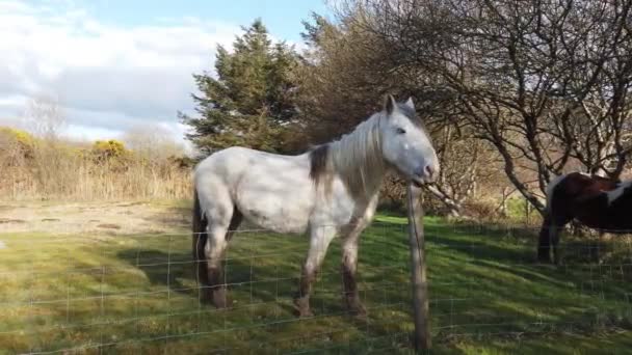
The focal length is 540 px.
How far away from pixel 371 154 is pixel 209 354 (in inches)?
81.8

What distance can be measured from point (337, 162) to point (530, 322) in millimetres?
2267

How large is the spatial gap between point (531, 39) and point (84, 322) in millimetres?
7709

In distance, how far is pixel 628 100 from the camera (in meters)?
9.05

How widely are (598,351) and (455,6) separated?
6.54 metres

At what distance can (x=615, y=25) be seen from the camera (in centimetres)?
772

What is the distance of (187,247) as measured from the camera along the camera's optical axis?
28.9 ft

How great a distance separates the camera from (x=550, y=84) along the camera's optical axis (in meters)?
8.98

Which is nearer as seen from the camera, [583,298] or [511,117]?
[583,298]

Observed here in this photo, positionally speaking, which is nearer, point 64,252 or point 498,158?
point 64,252

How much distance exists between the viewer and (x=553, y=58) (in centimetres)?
850

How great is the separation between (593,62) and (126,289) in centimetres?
709

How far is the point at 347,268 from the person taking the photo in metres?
4.93

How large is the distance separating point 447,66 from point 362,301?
22.9ft

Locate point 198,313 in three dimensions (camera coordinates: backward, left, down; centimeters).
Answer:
(-485, 106, 122)

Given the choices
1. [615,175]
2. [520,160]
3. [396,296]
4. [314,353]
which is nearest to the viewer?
[314,353]

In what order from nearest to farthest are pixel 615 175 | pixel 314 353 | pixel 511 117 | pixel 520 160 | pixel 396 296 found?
pixel 314 353 < pixel 396 296 < pixel 615 175 < pixel 511 117 < pixel 520 160

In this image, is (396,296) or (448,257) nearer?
(396,296)

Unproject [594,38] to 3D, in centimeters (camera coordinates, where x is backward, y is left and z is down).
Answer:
(-820, -420, -210)

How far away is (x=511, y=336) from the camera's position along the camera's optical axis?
14.7ft

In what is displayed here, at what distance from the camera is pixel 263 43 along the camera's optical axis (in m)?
28.7

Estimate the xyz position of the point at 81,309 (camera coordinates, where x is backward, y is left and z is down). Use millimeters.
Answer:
(-4977, 2152, 1217)

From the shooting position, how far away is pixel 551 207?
26.1 feet
